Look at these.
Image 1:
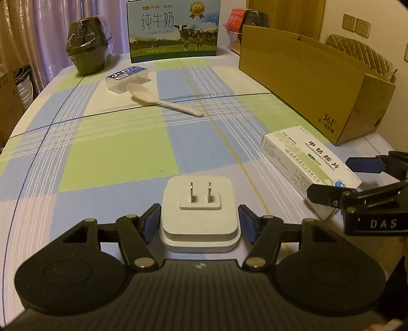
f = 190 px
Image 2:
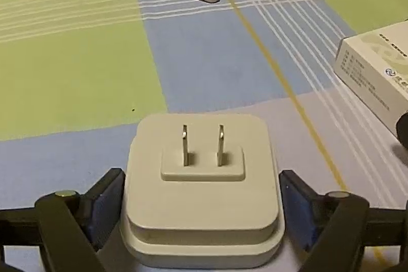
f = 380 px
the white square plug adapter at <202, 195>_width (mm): 56
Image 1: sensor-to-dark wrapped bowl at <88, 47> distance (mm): 374
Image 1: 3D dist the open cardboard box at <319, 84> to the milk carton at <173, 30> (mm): 434
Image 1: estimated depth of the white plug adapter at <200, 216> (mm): 131
